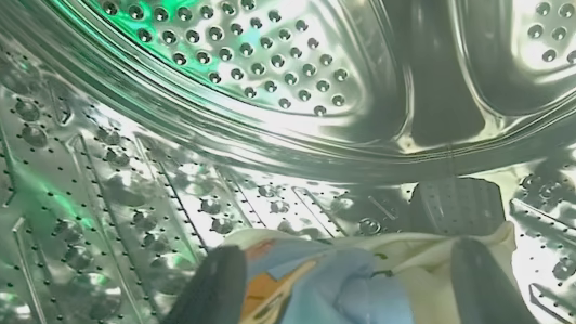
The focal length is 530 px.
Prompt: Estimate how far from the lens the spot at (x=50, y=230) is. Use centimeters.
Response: 25.4 centimeters.

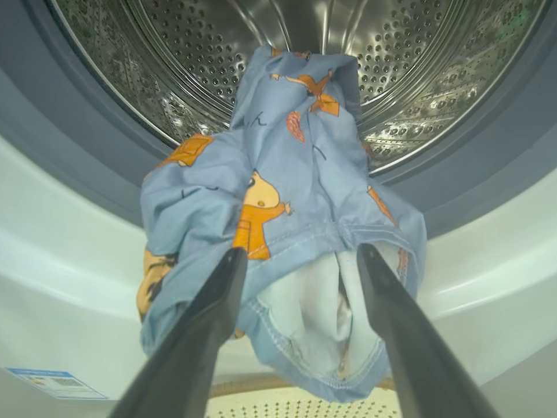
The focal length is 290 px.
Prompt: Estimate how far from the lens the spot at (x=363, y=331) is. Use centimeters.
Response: 16.3 centimeters.

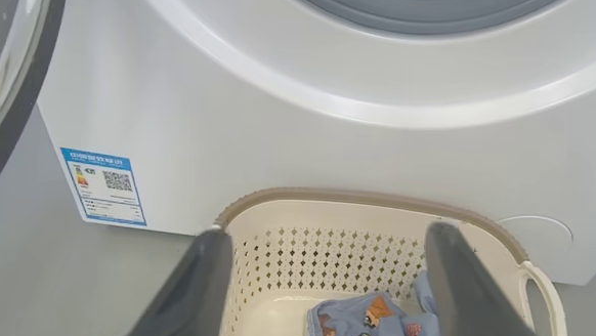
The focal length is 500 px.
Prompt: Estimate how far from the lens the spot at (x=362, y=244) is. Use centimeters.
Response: 49.3 centimeters.

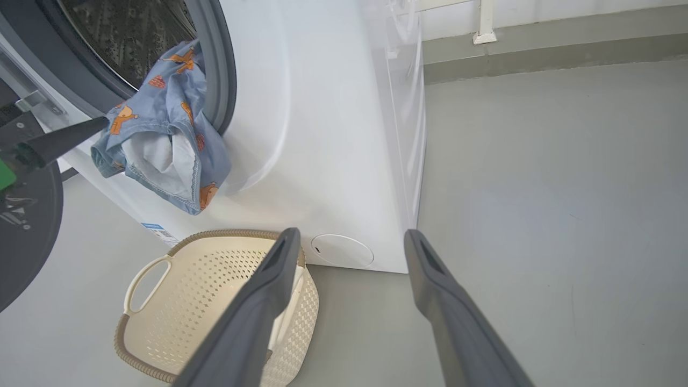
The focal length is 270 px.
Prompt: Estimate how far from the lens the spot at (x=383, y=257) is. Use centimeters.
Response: 38.9 centimeters.

